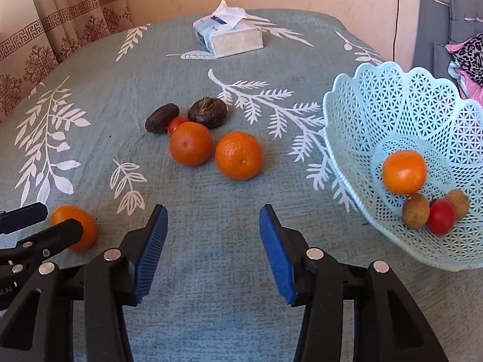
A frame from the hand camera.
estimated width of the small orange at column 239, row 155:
38 millimetres.
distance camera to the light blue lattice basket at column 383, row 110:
191 millimetres.
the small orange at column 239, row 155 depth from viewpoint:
174 millimetres.
